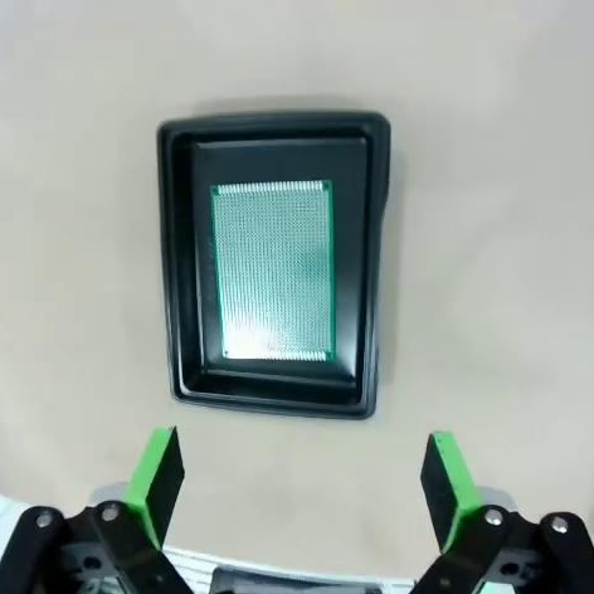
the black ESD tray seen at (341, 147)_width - 0.133 m
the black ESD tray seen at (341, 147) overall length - 0.188 m
